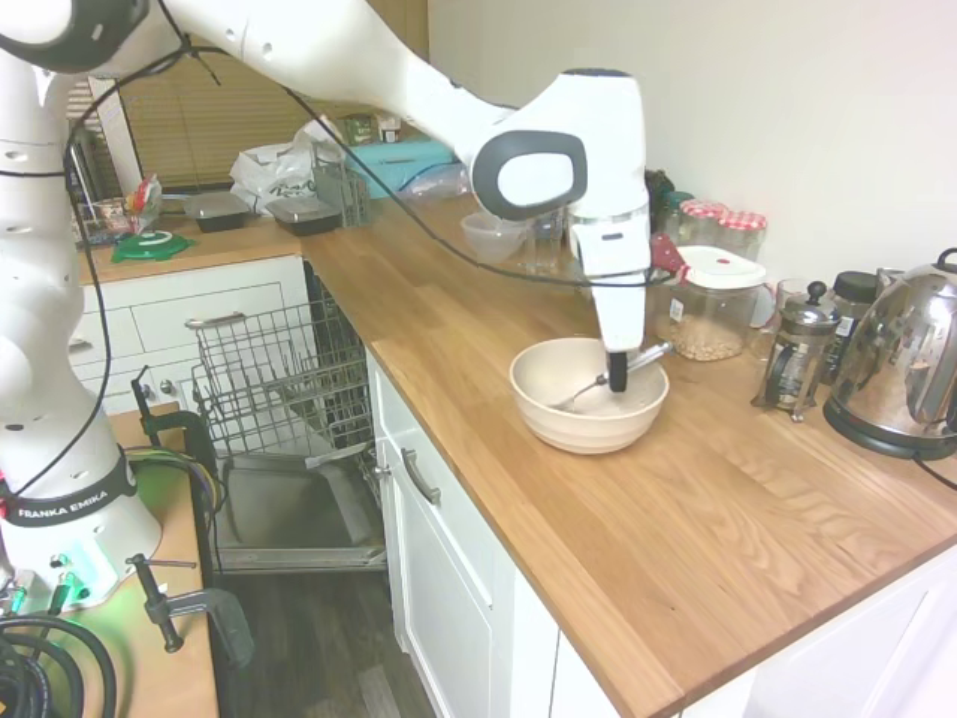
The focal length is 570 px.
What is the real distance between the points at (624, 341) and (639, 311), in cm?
3.4
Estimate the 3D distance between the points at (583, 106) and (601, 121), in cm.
2.1
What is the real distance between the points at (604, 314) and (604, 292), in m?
0.022
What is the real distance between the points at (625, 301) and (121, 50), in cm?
48.0
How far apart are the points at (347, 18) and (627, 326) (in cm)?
36.7
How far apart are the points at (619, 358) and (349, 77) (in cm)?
40.8
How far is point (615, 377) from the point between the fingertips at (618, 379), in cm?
1.4
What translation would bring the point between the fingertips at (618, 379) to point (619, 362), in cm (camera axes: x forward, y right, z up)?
-2.8, -0.5, 2.0
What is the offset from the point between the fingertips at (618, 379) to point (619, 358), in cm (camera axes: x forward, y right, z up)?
-3.2, -0.6, 2.6
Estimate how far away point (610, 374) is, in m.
0.687
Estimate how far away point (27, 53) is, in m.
0.419
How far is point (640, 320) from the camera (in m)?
0.556
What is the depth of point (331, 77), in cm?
50.1
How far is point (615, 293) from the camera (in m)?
0.550
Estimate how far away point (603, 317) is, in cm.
55.9
